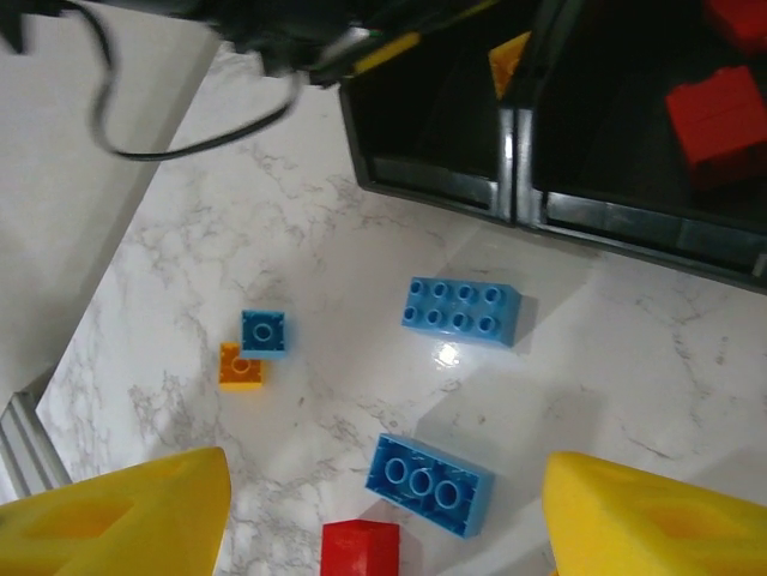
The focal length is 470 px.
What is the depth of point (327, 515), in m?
0.297
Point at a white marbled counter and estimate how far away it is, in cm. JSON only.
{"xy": [646, 360], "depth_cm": 22.5}
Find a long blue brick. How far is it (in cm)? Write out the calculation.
Position in the image: (463, 311)
Endpoints: (406, 298), (518, 318)
Apparent span = sqrt((518 - 406)^2 + (318 - 298)^2) = 114 px
Physical span: about 6.7 cm
Distance = focal length * physical span / apparent span = 470 * 6.7 / 114 = 27.6 cm
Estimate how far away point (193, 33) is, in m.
0.600
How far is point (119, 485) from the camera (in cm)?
7.4
